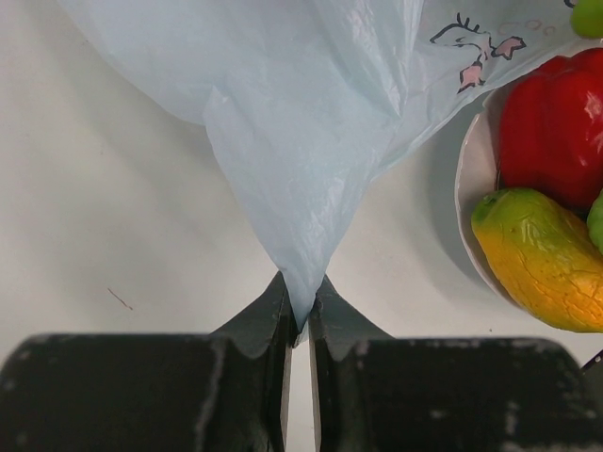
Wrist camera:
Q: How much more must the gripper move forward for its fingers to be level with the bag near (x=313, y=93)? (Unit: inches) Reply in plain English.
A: The remaining forward travel before the fingers are even with the bag near (x=313, y=93) is 3.4 inches.
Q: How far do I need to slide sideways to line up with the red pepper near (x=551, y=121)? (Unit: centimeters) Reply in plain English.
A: For the fingers to line up with the red pepper near (x=551, y=121), the hand should shift 14.2 centimeters right.
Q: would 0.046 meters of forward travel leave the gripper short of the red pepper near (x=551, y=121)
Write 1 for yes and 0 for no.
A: 1
